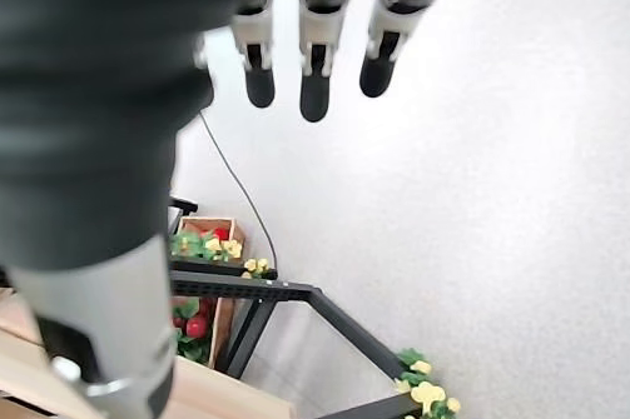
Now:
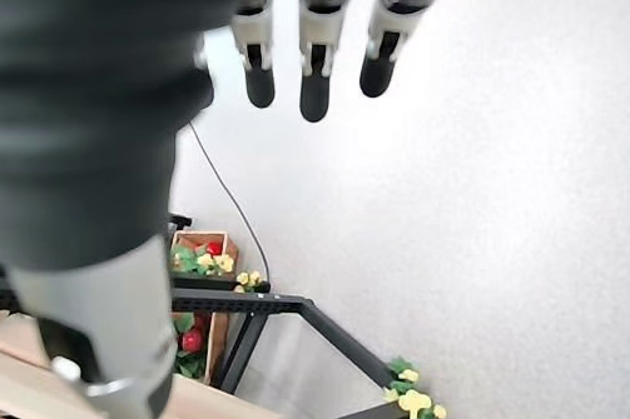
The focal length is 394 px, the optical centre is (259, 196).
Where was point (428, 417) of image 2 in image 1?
[442, 409]
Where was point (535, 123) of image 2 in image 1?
[562, 108]
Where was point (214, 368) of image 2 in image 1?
[219, 354]
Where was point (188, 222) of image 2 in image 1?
[194, 207]
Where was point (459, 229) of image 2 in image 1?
[477, 218]
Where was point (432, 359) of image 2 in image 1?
[445, 351]
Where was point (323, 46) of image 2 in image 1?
on the gripper
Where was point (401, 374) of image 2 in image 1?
[412, 365]
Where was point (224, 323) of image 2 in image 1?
[230, 309]
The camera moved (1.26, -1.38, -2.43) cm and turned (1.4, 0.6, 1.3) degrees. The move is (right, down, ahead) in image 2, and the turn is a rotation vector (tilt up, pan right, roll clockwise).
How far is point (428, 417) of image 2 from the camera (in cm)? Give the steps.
Same point in image 1: (442, 409)
Lens distortion: small
Corrected for the turn = (442, 409) rotated by (-1.4, -0.6, -1.3) degrees = (444, 416)
Shift in x = 444 − 428 = 16 px
Pixels from centre = 444 − 259 = 185 px
Depth = (focal length × move right − pixels from centre × move ahead) ÷ shift = (394 × 1.26 − 185 × (-2.43)) ÷ 16 = (496.44 − (-449.55)) ÷ 16 = 945.99 ÷ 16 = 59.1 cm
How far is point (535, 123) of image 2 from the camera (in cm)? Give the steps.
Same point in image 1: (562, 108)
Lens distortion: small
Corrected for the turn = (562, 108) rotated by (-1.4, -0.6, -1.3) degrees = (552, 112)
Shift in x = 552 − 535 = 17 px
Pixels from centre = 552 − 259 = 293 px
Depth = (focal length × move right − pixels from centre × move ahead) ÷ shift = (394 × 1.26 − 293 × (-2.43)) ÷ 17 = (496.44 − (-711.99)) ÷ 17 = 1208.43 ÷ 17 = 71.1 cm
